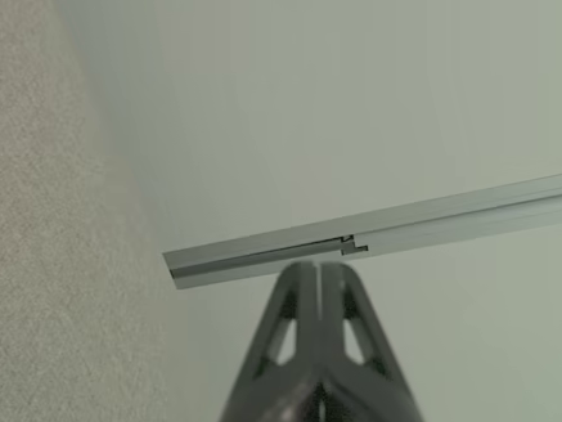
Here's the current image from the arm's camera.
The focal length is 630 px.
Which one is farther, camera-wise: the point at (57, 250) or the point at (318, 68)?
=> the point at (318, 68)
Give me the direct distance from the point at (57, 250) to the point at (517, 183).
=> 58.7cm
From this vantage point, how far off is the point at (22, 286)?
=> 27.7cm
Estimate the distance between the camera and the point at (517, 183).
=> 74.5cm
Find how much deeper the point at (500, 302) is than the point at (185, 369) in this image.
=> 39.6cm
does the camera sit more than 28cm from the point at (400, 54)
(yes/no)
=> yes
